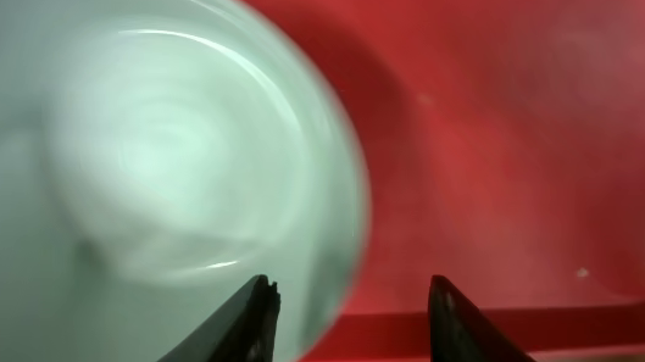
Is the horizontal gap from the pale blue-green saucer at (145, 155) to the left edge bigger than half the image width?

no

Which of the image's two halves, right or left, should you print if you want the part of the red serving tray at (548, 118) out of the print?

left

